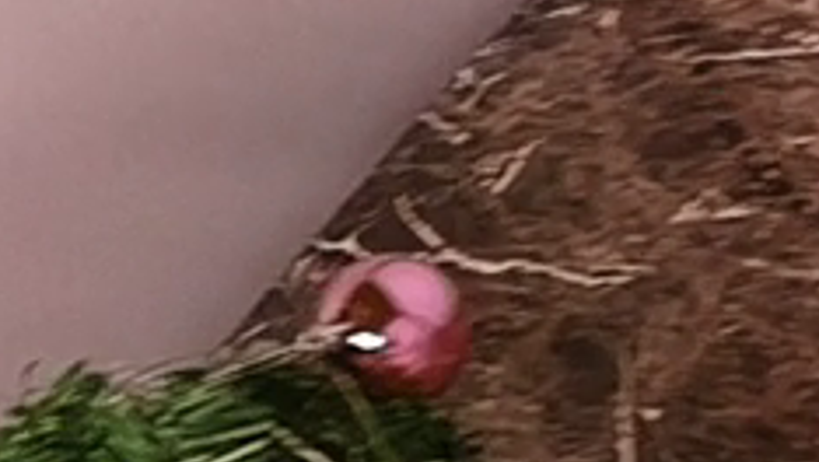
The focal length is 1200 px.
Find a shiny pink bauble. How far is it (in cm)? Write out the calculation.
Location: (397, 316)
Opposite edges: (320, 325), (467, 325)
Size in the image = 467 - 320 = 147 px
Real size ~ 4.3 cm
Distance = focal length * real size / size in the image = 1200 * 4.3 / 147 = 35.1 cm
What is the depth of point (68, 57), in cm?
72.1
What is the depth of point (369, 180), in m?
0.824
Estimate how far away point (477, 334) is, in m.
0.670
